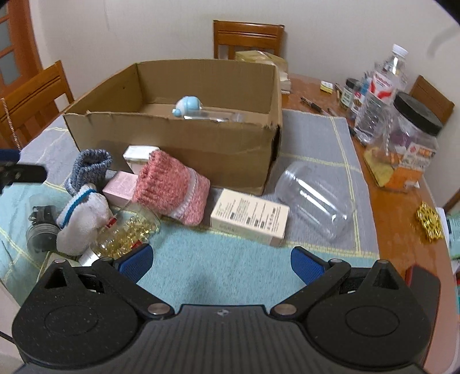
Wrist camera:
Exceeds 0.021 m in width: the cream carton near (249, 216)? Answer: yes
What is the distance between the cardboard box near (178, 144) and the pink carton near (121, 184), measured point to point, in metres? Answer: roughly 0.092 m
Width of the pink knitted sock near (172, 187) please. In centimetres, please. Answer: roughly 8.0 cm
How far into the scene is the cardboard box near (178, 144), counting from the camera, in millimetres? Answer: roughly 223 mm
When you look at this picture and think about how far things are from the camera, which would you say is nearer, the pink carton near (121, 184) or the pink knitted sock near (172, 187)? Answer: the pink knitted sock
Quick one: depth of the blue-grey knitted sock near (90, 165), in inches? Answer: roughly 8.7 in
